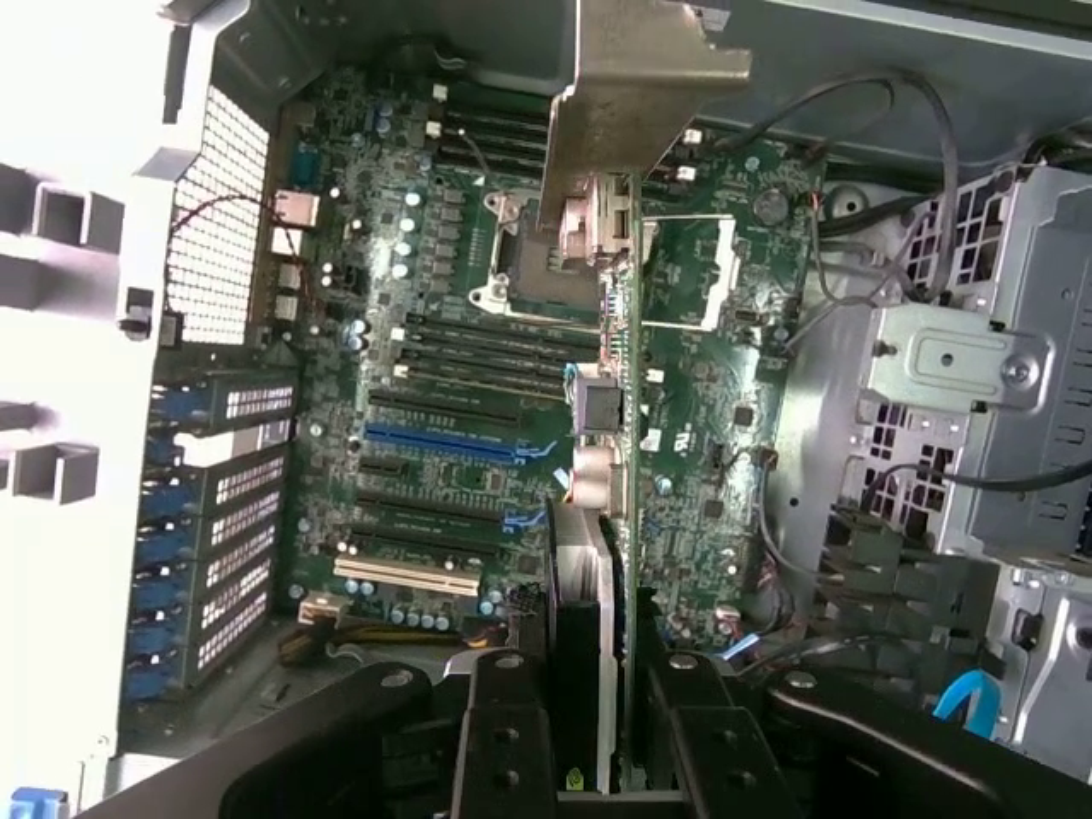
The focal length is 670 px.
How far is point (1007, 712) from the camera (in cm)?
32.8
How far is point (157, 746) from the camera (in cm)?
27.1
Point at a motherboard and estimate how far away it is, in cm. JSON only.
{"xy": [437, 319], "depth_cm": 39.3}
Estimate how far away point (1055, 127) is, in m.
0.33
